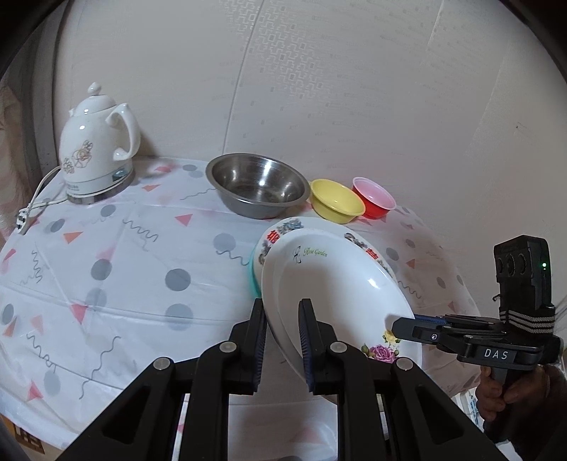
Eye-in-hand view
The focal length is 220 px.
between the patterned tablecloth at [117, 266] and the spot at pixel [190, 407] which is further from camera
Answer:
The patterned tablecloth at [117, 266] is the farther one.
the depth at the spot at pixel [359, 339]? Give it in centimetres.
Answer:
Looks like 16.3 centimetres.
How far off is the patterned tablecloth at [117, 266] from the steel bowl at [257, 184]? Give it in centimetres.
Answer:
It's about 28.1 centimetres.
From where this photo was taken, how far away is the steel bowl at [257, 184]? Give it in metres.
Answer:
Approximately 0.397 metres.
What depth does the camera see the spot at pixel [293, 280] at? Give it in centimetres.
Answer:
About 16.0 centimetres.
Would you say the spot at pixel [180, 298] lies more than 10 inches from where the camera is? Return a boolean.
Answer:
False
